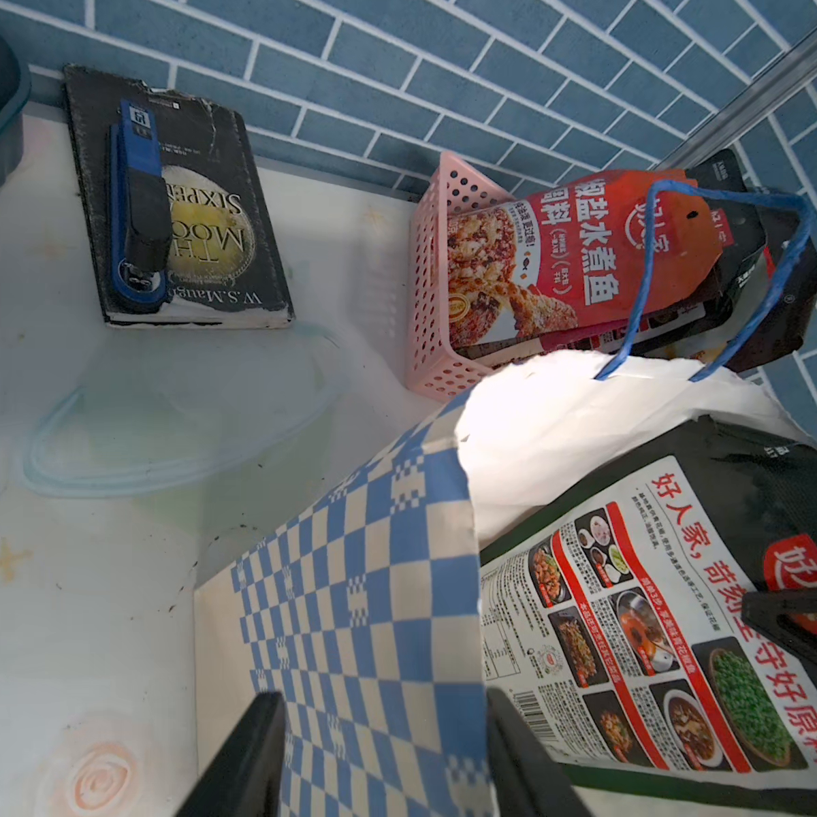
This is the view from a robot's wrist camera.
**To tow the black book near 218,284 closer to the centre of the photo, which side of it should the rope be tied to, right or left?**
Right

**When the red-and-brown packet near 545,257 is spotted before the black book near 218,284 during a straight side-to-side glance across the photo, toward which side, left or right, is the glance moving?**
Left

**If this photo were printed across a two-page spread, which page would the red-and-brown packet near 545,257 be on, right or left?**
Right

